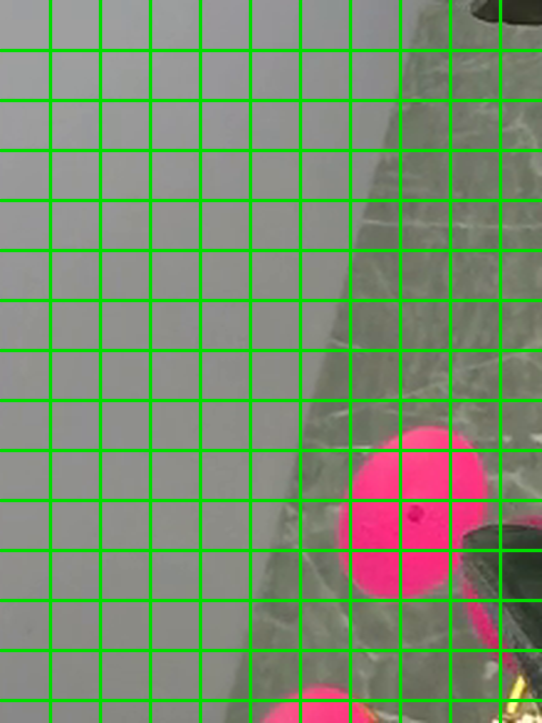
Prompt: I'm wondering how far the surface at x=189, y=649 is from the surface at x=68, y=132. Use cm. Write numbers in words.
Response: Forty-five centimetres

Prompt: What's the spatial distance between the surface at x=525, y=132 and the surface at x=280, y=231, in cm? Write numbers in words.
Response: Twenty-seven centimetres

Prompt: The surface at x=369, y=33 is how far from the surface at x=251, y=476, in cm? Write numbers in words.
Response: Fifty-four centimetres

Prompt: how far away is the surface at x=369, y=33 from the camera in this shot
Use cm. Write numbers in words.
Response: One hundred eleven centimetres

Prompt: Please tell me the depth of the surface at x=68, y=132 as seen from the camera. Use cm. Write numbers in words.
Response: Eighty-two centimetres

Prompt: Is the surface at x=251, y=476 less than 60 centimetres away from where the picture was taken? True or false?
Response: False

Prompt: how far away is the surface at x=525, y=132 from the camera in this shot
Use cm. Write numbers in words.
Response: Ninety-four centimetres

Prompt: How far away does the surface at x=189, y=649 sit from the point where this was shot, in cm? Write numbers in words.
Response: Eighty-seven centimetres

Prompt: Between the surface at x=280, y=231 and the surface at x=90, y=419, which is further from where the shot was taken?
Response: The surface at x=280, y=231

